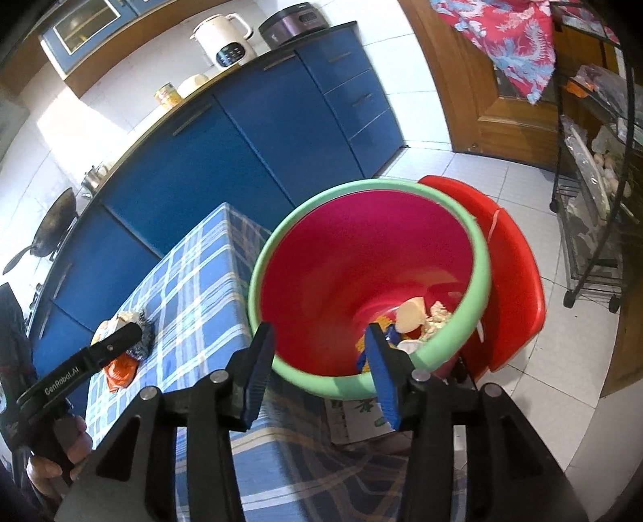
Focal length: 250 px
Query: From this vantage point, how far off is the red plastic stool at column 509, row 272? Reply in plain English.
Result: Somewhere near 21.3 cm.
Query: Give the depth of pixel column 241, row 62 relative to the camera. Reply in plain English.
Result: Roughly 67.6 cm.
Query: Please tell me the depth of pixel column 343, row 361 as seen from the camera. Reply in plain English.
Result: Somewhere near 36.8 cm.
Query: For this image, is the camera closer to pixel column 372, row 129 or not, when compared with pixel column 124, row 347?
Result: nope
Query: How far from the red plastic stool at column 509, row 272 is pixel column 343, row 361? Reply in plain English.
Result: Looks like 27.1 cm.
